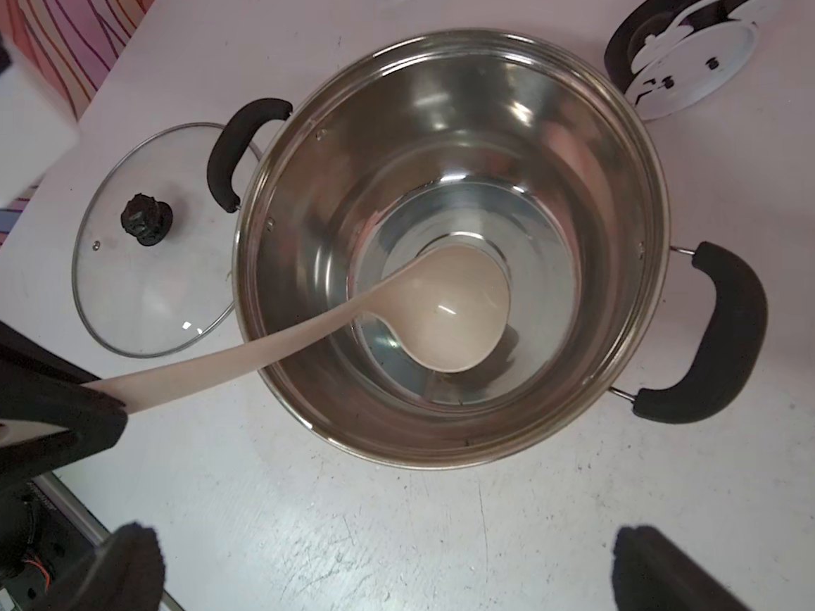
Prompt: the move, not forward, that aims the claw at the steel pot at x=471, y=140?
A: left 6 cm, up 2 cm
B: right 6 cm, up 2 cm
Response: B

Prompt: Would the gripper still be short of the spoon at x=443, y=301 after advancing 37 cm in the direction it points?
A: No
B: Yes
Response: A

Prompt: How far must the jaws travel forward to reach the level of the steel pot at x=471, y=140?
A: 32 cm
B: 53 cm
Response: A

Prompt: I need to center on the spoon at x=443, y=301. Shift left or right?
A: left
B: right
Response: B

